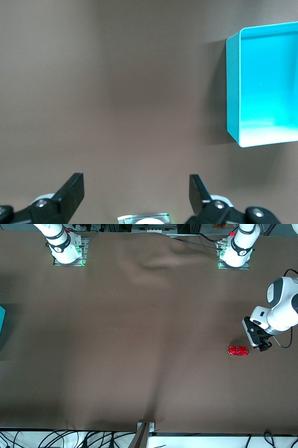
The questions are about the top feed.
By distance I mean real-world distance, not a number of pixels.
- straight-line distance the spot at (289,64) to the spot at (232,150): 32.9 cm
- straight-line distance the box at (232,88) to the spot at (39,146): 64.9 cm
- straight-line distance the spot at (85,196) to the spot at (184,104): 49.0 cm
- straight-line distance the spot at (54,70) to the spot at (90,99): 13.8 cm
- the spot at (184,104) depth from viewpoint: 58.6 cm
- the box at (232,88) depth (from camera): 52.3 cm
